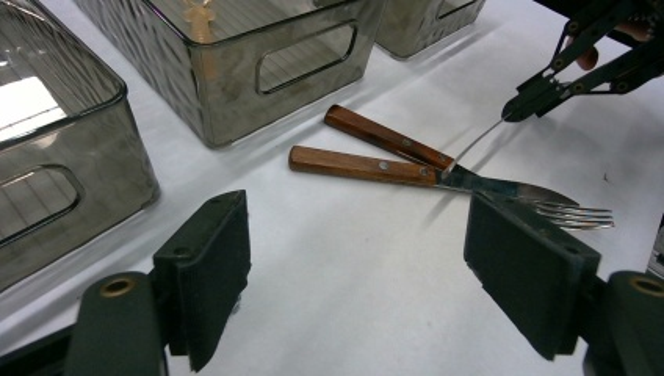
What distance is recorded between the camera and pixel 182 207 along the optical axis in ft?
0.637

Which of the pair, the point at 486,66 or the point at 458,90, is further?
the point at 486,66

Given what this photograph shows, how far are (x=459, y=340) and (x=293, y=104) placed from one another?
0.593 feet

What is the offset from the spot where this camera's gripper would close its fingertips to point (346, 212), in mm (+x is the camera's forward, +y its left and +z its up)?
(98, 0, -7)

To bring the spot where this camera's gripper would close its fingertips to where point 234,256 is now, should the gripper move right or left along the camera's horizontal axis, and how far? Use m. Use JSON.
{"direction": "left", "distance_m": 0.035}

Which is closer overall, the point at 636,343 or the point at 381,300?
the point at 636,343

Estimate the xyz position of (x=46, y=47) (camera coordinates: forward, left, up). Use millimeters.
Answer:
(197, 167, 82)

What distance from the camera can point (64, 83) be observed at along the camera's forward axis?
224 millimetres

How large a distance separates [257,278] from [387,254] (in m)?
0.075

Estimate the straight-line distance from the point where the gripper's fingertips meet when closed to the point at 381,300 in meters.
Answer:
0.089

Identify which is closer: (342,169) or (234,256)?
(234,256)

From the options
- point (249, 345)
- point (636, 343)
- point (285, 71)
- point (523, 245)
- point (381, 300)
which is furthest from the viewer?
point (285, 71)

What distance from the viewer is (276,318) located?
0.553 feet

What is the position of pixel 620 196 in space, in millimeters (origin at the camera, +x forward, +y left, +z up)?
(265, -227, -6)

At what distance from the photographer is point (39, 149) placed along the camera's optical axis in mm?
121

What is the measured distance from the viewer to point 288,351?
161mm

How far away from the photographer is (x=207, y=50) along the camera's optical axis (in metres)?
0.163

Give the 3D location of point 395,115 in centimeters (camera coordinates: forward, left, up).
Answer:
(27.2, -5.1, 5.9)

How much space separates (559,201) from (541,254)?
202 millimetres

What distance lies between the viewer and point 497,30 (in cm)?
38.9

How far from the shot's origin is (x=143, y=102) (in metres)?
0.234

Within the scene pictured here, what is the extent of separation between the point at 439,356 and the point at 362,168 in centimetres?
11.5

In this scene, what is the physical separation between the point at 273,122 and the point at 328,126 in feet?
0.131

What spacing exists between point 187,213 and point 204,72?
7.8 centimetres

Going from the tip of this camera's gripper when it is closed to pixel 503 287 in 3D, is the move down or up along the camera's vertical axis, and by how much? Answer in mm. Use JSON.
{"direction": "down", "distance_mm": 18}

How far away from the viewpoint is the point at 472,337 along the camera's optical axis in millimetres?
180

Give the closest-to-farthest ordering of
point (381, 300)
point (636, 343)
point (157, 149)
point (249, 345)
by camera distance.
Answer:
point (636, 343) < point (249, 345) < point (381, 300) < point (157, 149)
